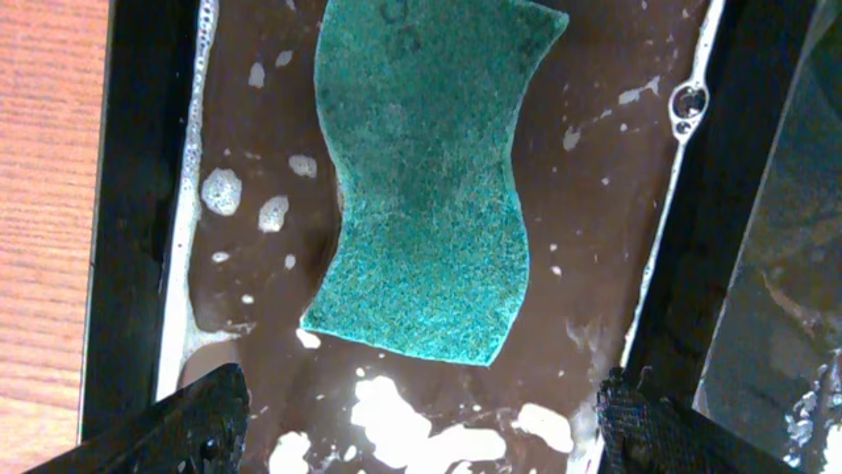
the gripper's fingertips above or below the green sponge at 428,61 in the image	below
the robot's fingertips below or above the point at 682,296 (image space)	below
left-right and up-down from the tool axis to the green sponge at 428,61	0.002 m to the right and 0.062 m up
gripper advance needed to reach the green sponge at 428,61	0.085 m
